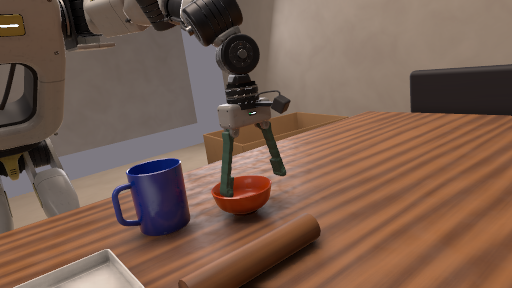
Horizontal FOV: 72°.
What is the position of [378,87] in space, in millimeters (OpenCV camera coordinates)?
(1204, -555, 3442)

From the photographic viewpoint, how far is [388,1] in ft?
10.340

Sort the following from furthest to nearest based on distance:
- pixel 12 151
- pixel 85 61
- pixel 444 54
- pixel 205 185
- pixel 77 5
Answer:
pixel 85 61 → pixel 444 54 → pixel 12 151 → pixel 77 5 → pixel 205 185

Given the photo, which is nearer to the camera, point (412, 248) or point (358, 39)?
point (412, 248)

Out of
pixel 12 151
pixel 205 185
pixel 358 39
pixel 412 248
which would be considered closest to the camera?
pixel 412 248

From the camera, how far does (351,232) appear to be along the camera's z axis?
0.560 m

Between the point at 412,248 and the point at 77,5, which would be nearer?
the point at 412,248

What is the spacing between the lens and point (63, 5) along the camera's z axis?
994mm

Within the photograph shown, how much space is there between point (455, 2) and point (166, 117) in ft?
15.968

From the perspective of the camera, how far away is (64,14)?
3.323 feet

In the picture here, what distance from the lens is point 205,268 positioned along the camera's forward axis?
438 millimetres

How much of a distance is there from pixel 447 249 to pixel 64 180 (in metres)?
1.151

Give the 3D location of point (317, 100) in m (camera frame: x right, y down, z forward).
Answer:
(0.718, -0.508, 4.090)

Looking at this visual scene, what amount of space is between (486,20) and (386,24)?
81.7 centimetres

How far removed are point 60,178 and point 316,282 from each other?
104.2 centimetres

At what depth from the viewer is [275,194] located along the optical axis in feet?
2.487

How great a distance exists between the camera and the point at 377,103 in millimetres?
3494

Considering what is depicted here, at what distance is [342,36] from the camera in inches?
142.22

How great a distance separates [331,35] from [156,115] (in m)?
3.666

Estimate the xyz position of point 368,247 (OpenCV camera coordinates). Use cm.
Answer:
(16.5, 15.1, 51.2)

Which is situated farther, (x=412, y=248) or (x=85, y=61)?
(x=85, y=61)

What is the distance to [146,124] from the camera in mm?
6143

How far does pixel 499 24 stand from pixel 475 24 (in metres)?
0.160
